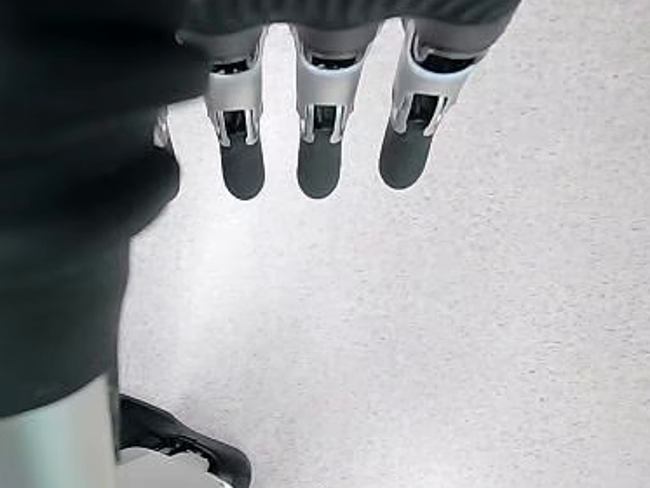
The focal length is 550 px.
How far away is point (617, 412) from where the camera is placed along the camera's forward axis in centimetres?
58.9

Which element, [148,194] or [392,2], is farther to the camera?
[392,2]

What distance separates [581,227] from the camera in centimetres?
61.5

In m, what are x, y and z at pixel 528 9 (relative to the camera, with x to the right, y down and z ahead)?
(0.202, -0.234, 0.643)

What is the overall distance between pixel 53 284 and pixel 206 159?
1.732ft

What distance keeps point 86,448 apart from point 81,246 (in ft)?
0.111

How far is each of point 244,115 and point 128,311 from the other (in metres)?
0.410

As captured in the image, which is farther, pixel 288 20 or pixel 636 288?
pixel 636 288

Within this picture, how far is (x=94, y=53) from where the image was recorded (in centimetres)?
5.1

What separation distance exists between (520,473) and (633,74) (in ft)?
1.390

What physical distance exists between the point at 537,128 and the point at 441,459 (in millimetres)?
351

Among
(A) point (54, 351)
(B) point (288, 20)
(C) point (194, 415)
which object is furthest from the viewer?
(C) point (194, 415)

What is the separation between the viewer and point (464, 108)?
24.28 inches

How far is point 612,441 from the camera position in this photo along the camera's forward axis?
583 millimetres

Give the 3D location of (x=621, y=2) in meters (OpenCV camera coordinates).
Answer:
(0.297, -0.241, 0.657)

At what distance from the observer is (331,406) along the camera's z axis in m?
0.548

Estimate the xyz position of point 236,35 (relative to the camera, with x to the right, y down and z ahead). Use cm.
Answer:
(-2.1, -4.8, 13.6)

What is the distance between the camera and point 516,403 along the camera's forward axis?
0.576 metres

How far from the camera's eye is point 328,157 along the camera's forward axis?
7.84 inches

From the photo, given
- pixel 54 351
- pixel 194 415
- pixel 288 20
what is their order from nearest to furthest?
1. pixel 54 351
2. pixel 288 20
3. pixel 194 415

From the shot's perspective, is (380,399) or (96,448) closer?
(96,448)

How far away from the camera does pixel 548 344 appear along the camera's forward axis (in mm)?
591

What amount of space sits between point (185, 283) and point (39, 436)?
491mm
